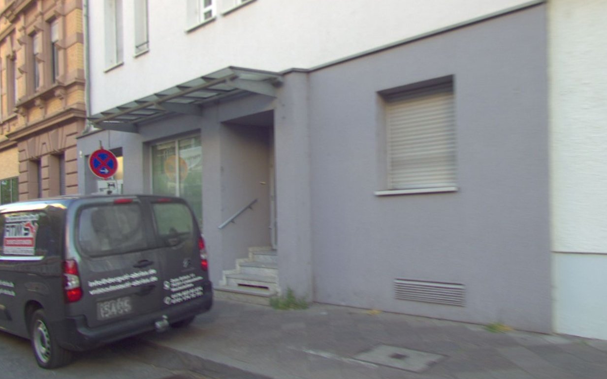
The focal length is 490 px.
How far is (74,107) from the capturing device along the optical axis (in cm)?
1326

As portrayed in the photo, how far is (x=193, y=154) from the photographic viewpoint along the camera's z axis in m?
9.64

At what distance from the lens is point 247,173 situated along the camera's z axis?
29.0ft

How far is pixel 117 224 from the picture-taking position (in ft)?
17.2

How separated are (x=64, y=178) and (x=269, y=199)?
334 inches

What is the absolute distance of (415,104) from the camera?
6.56m

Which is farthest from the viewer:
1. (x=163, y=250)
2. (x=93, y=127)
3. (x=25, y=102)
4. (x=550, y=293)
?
(x=25, y=102)

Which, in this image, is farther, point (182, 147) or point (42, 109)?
point (42, 109)

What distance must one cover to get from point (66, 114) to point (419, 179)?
10101mm

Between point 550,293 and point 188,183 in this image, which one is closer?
point 550,293

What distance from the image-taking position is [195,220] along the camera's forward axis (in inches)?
236

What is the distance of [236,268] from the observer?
8.67 m

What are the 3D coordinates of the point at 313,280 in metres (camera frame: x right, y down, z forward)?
(0.15, 1.35, 7.34)

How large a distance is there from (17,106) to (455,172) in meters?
17.2

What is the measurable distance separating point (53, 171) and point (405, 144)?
1181 cm

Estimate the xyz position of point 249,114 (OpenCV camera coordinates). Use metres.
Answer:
(-0.87, -1.17, 8.06)

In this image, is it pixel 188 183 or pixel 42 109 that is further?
pixel 42 109

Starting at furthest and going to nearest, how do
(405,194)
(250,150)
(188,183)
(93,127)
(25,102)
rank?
(25,102) > (93,127) > (188,183) > (250,150) > (405,194)

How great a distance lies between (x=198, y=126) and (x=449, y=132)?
186 inches

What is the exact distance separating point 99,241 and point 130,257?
345mm

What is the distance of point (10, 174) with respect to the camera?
58.8ft

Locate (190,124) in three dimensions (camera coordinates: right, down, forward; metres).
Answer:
(-2.07, -1.15, 9.21)

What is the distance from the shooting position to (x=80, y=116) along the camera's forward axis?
1300 centimetres
